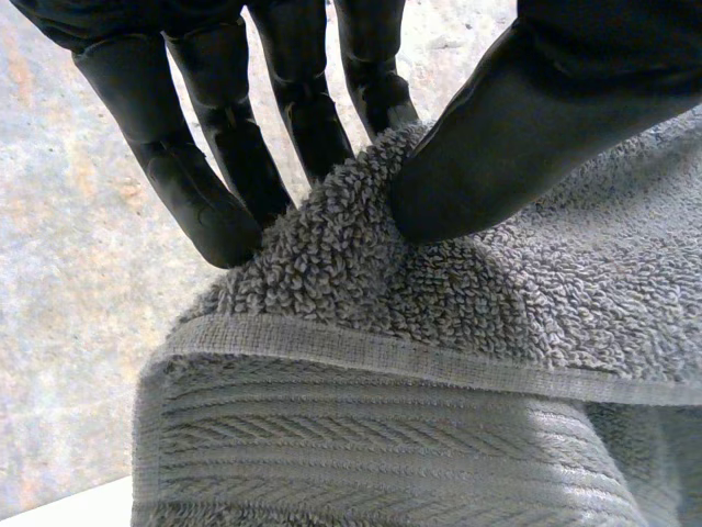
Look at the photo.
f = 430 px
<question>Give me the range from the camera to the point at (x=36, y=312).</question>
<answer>0.593 m.</answer>
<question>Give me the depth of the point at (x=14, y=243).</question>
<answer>0.586 m.</answer>
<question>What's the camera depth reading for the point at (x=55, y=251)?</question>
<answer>0.599 m.</answer>
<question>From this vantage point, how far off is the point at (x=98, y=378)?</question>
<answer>0.616 m.</answer>
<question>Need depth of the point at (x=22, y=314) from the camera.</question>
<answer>0.589 m.</answer>
